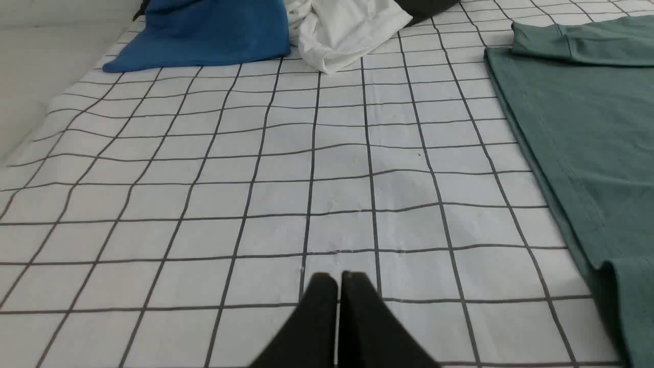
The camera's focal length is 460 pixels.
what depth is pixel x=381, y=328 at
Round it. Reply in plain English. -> That's 9 centimeters.
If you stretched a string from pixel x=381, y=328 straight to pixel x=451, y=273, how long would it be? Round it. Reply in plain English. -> The distance is about 21 centimeters.
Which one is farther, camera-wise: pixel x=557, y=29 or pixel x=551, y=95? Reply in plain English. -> Pixel x=557, y=29 is deeper.
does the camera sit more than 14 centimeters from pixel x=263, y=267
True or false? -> true
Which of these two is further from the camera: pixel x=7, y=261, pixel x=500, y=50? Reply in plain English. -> It's pixel x=500, y=50.
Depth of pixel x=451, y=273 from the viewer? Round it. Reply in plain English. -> I'd say 28 centimeters.
